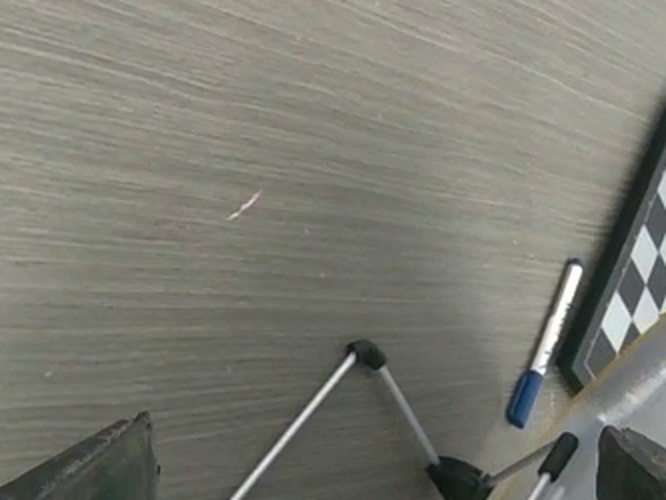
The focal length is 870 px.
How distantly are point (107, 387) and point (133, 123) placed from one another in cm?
11.5

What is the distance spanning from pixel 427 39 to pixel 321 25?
0.295ft

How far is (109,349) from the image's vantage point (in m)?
0.377

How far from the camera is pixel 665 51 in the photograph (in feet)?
2.532

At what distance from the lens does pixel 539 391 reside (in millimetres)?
613

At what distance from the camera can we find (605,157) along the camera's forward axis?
2.263 ft

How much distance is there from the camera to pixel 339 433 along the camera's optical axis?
47.2 cm

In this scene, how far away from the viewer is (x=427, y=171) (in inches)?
20.87

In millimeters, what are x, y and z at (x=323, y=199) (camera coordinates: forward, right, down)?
(470, -4, -26)

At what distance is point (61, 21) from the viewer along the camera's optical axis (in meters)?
0.368

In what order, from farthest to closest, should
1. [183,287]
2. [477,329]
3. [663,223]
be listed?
[663,223]
[477,329]
[183,287]

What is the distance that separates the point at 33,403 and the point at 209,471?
95 millimetres

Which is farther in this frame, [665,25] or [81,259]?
[665,25]

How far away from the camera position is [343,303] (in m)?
0.477

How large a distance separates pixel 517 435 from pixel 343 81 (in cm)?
27.7

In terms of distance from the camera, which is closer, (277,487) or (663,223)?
(277,487)

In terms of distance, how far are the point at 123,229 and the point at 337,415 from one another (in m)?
0.161

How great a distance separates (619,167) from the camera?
70.4 centimetres

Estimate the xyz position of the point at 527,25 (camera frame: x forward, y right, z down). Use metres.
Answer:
(0.612, 0.136, -0.156)

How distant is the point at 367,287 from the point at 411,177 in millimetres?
76

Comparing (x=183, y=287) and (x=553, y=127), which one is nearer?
(x=183, y=287)

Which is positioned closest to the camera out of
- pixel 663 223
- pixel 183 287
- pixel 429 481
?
pixel 183 287

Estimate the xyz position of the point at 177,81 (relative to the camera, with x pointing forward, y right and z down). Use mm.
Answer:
(407, -70, -76)
